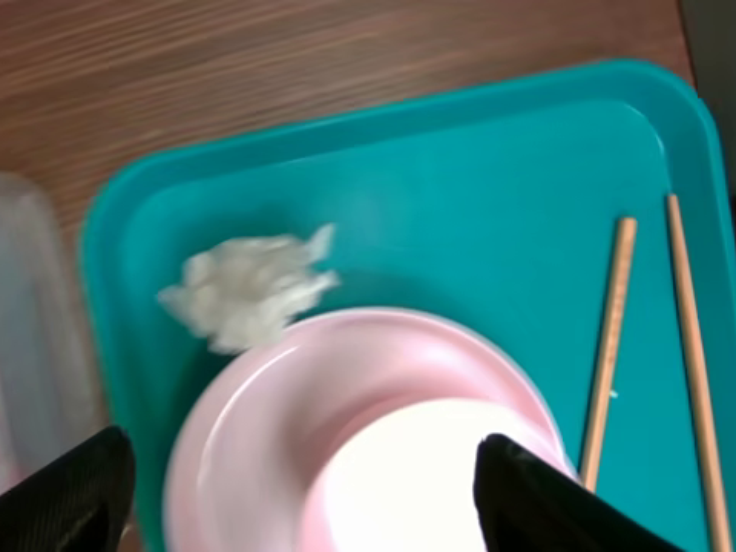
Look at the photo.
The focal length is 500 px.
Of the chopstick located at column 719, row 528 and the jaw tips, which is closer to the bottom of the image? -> The chopstick located at column 719, row 528.
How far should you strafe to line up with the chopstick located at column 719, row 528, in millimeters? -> 212 mm to the right.
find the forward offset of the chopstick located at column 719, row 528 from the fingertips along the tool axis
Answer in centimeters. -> 10.1 cm.
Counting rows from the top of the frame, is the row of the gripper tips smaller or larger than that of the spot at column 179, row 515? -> Smaller.
